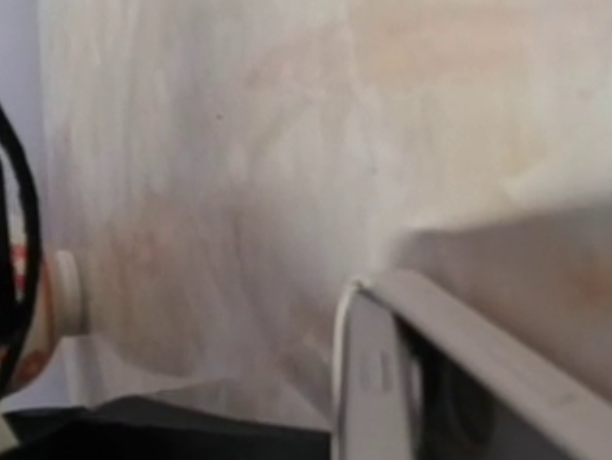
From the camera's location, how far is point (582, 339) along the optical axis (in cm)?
13.5

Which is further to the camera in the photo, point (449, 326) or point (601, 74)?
point (449, 326)

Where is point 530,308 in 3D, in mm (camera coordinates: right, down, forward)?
(34, 12, 146)

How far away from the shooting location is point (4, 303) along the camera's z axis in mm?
228

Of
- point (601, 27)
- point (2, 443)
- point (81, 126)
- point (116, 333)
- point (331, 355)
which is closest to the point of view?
point (601, 27)

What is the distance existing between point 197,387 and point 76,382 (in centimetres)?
29.7

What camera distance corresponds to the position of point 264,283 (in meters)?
0.26

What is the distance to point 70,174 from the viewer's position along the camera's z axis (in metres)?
0.55

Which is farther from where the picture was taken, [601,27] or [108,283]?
[108,283]

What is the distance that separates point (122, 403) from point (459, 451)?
114mm

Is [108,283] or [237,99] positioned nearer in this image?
[237,99]

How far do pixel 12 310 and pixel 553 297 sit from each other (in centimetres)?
14.0

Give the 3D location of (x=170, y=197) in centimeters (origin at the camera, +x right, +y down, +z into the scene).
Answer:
(-4.7, -1.1, 34.3)

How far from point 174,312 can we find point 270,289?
0.10m

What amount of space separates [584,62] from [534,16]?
0.01 meters

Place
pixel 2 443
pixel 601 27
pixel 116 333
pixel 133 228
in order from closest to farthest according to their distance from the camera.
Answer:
pixel 601 27
pixel 2 443
pixel 133 228
pixel 116 333

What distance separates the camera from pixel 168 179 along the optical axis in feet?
1.13

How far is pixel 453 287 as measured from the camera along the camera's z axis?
0.17 meters

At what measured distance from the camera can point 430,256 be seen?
174 mm

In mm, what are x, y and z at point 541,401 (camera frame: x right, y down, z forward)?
(31, 22, 125)

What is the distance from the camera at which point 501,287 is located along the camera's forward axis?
15.3cm

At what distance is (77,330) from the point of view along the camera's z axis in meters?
0.55

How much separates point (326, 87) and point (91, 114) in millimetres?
289
